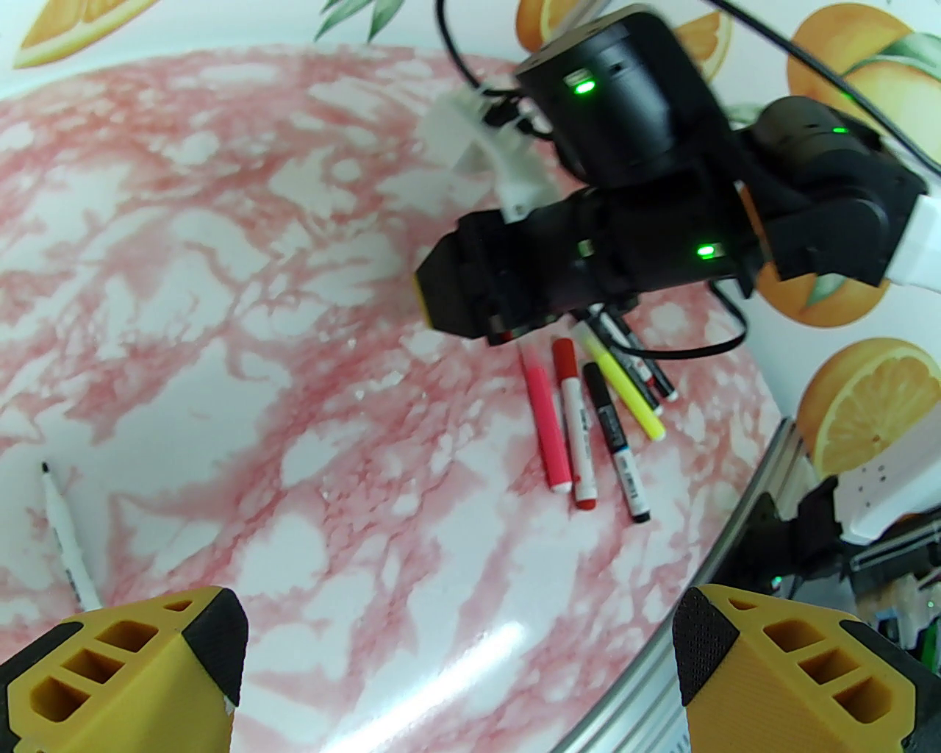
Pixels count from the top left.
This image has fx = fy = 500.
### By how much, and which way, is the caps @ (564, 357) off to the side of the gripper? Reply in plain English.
Roughly 0.108 metres right for the caps @ (564, 357).

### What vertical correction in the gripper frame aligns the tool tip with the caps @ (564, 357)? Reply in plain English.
The gripper's vertical error to the caps @ (564, 357), expressed in its own frame, is 0.087 metres down.

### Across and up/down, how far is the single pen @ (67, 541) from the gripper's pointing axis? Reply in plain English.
The sideways and vertical offset from the gripper's axis to the single pen @ (67, 541) is 0.192 metres left and 0.074 metres down.

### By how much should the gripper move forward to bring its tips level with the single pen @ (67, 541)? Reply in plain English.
The single pen @ (67, 541) is 0.070 metres ahead.

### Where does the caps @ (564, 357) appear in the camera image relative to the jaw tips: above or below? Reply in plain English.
The caps @ (564, 357) appears above the jaw tips in the camera image.

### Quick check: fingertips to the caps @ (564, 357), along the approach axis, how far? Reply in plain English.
Something like 0.305 metres.

